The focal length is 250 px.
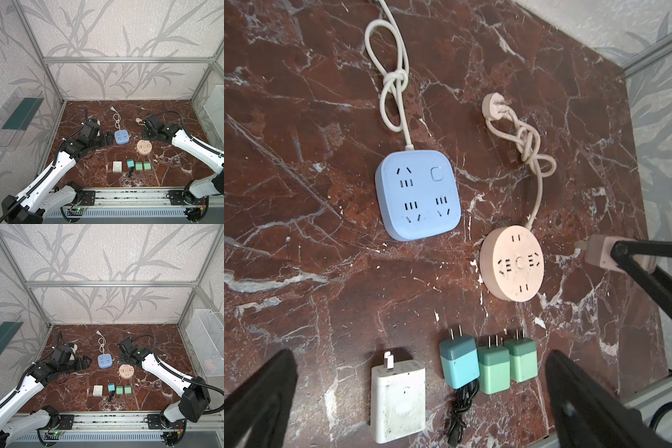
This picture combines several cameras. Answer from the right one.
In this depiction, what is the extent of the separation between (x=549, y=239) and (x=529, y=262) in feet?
0.33

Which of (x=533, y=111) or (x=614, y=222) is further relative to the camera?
(x=614, y=222)

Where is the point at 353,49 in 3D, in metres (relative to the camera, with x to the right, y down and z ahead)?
(-0.120, -0.206, 0.307)

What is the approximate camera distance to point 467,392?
31.4cm

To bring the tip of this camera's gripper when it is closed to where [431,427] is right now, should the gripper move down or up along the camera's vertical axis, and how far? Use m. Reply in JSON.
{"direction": "down", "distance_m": 0.174}

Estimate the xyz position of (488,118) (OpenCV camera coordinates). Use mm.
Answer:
(62, -154, 399)

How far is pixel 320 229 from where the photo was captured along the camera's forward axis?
260mm

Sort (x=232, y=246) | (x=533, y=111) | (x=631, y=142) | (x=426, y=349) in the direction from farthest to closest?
(x=631, y=142) → (x=533, y=111) → (x=426, y=349) → (x=232, y=246)

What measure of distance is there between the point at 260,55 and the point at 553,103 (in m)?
0.49

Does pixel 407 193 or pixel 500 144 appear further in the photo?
pixel 500 144

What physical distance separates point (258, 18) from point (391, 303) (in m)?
0.33

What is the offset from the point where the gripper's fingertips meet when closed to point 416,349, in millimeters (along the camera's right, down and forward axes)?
(-29, 91, 207)

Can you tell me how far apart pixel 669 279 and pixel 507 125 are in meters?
0.29

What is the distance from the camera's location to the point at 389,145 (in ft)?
1.04

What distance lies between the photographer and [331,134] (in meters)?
0.28

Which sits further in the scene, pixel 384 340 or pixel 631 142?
pixel 631 142

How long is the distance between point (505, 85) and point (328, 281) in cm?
41.3

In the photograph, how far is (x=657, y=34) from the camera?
0.66 meters

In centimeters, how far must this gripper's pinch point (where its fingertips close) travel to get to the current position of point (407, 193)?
21.4

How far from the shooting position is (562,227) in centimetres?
48.3

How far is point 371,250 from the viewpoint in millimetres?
286

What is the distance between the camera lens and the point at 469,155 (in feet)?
1.27

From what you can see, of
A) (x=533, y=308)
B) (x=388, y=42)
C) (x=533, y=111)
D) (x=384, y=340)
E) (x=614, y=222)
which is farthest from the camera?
(x=614, y=222)

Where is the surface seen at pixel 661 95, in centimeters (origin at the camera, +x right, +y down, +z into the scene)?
(53.6, -30.5, 69.2)

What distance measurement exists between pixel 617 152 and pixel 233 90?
0.73 metres

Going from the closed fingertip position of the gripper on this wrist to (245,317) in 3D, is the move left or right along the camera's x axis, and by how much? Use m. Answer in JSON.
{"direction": "left", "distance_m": 0.177}

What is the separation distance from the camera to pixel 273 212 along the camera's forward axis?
238mm
